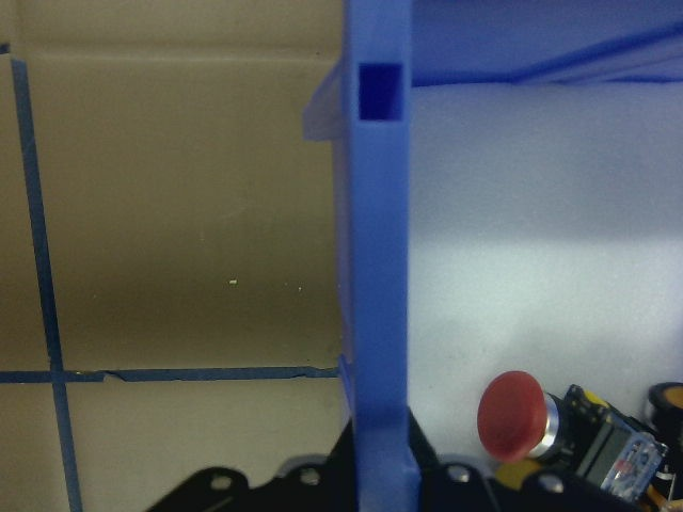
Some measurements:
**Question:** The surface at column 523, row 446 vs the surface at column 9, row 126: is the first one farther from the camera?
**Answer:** No.

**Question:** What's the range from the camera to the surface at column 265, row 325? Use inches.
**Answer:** 15.1

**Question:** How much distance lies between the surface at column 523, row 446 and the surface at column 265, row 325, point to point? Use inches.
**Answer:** 8.5

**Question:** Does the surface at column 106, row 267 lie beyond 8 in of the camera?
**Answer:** Yes.

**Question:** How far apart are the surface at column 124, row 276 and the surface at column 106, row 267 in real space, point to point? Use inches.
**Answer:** 0.6

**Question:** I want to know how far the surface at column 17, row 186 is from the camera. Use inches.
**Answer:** 13.8

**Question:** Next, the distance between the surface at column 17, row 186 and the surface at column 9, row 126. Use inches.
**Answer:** 1.6

